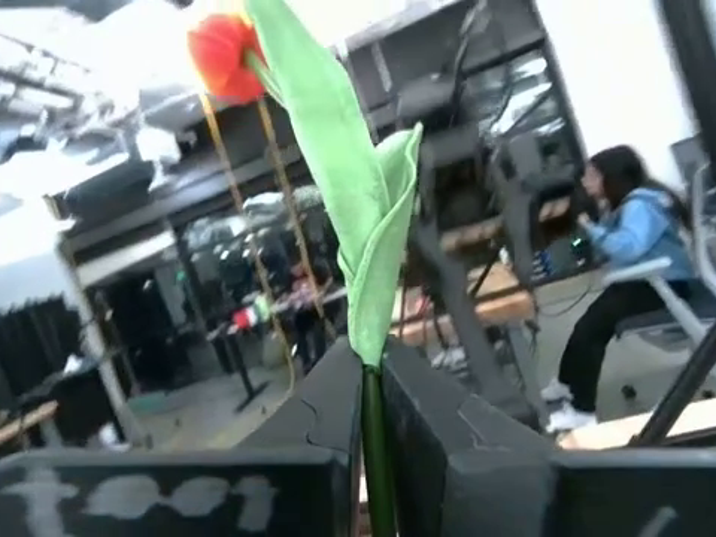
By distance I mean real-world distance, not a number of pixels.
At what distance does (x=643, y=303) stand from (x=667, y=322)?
13.7cm

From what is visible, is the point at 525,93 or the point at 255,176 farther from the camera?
the point at 255,176

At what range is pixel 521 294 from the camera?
1955mm

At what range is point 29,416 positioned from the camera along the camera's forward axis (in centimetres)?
311.7

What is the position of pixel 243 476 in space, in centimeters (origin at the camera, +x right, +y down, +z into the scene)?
(-0.8, 1.5, 3.4)

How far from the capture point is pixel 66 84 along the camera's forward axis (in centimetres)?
346.6

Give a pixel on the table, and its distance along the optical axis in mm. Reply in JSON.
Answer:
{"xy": [500, 303], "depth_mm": 1937}

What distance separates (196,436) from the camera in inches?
161.31

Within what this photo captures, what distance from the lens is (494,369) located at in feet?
2.422

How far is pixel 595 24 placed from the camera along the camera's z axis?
4.088 meters

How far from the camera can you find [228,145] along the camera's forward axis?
4982 millimetres

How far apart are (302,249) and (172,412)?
2.216 metres

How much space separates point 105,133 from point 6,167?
89.5 centimetres

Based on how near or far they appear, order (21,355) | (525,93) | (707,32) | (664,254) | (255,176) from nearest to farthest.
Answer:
(707,32)
(664,254)
(21,355)
(525,93)
(255,176)

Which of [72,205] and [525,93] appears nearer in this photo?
[525,93]

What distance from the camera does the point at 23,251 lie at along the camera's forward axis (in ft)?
14.170

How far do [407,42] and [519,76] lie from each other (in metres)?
1.079

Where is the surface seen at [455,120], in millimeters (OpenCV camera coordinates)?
(91, -140, 462)
